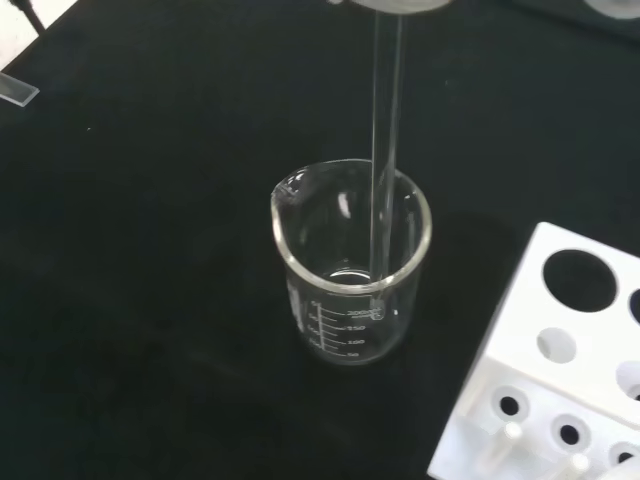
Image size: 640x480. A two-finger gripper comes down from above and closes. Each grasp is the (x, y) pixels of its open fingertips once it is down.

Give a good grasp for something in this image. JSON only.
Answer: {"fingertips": [[254, 252], [445, 254]]}

